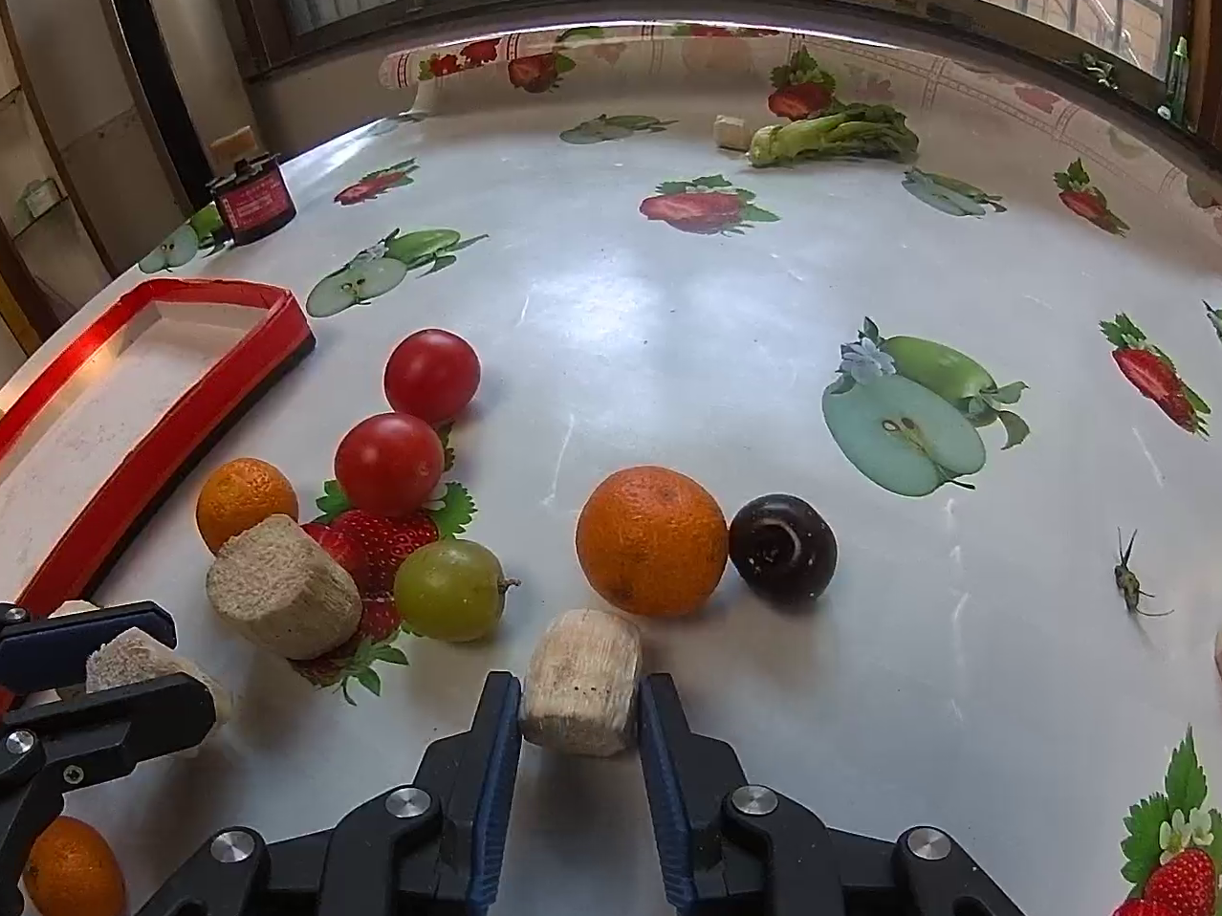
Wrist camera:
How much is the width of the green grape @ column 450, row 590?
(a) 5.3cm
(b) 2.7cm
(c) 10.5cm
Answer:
b
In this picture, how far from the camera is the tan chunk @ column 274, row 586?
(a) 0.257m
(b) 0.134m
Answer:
b
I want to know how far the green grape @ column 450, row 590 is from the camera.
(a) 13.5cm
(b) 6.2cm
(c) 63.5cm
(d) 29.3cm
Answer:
a
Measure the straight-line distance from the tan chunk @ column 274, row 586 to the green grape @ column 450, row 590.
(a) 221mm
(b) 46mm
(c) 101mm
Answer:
b
